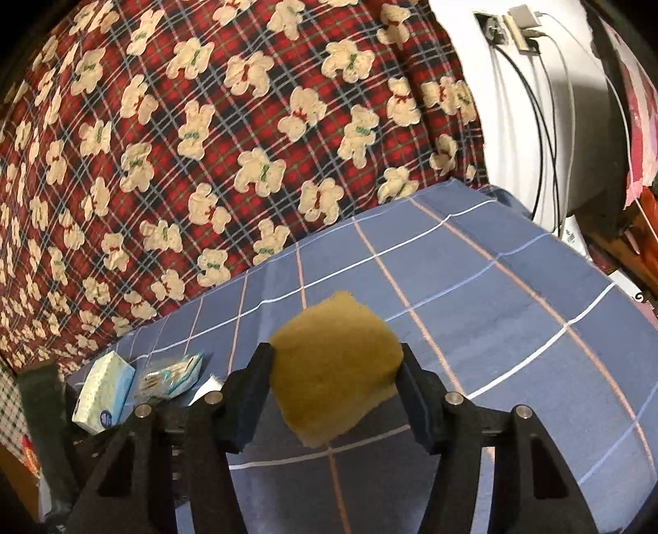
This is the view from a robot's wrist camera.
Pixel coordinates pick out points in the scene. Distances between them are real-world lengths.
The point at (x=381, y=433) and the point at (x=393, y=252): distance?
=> about 190 mm
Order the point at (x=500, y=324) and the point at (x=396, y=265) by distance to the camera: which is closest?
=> the point at (x=500, y=324)
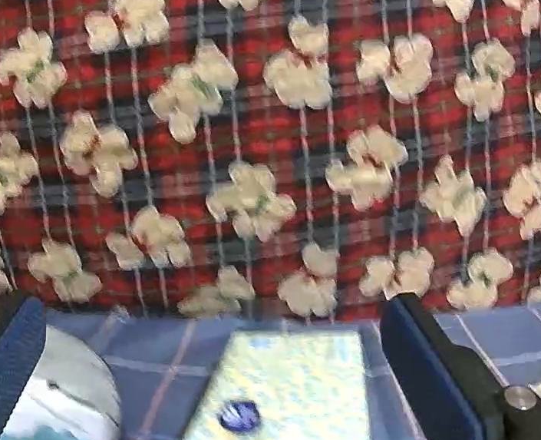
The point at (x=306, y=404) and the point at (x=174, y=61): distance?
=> about 293 mm
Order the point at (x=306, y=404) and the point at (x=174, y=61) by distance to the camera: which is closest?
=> the point at (x=306, y=404)
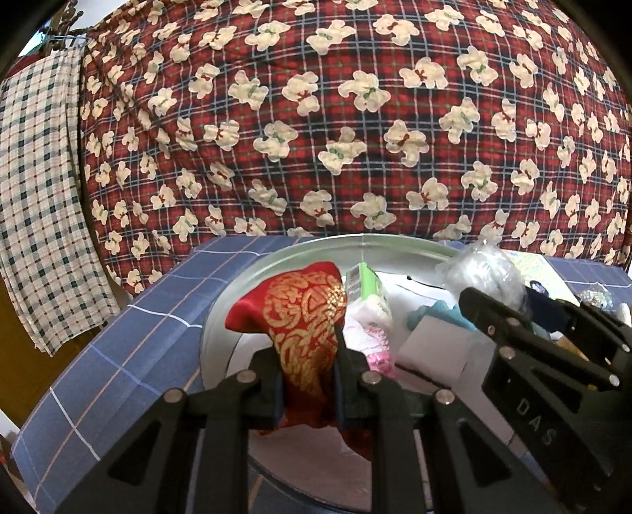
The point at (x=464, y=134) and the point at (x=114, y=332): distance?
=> about 579 mm
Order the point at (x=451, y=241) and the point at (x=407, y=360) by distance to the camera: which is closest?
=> the point at (x=407, y=360)
